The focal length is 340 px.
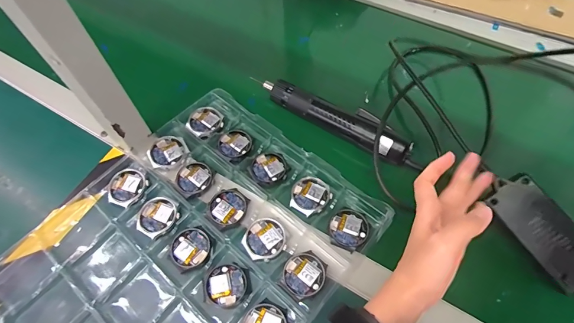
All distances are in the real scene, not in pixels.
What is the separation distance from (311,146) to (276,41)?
0.264m

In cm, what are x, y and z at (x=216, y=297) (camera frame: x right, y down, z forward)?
(-7.5, 14.5, 35.0)

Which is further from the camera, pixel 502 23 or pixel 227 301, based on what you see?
pixel 502 23

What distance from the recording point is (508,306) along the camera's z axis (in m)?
0.360

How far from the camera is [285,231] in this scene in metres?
0.385

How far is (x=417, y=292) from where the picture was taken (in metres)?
0.283

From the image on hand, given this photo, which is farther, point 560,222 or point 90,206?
point 90,206

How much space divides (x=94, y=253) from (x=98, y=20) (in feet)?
1.273

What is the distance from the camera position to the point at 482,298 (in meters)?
0.365

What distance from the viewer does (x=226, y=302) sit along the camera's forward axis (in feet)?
1.140

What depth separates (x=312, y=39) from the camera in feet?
2.327

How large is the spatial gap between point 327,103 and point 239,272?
24.4 centimetres

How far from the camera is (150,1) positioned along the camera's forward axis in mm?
630

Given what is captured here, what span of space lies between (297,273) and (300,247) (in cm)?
2.7

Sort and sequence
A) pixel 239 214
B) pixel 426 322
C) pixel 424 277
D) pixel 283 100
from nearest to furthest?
pixel 424 277, pixel 426 322, pixel 239 214, pixel 283 100

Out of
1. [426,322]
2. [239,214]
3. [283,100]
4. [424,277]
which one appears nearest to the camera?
[424,277]

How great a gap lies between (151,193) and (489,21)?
576 mm

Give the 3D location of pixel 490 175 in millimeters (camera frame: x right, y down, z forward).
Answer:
(213, 15, 364)

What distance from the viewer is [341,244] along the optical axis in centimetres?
37.8

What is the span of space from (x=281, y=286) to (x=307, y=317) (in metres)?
0.041

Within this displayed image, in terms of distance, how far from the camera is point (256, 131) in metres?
0.480

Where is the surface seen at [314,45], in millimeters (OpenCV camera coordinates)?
(56, -242, 719)

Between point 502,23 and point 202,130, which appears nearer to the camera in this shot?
point 202,130
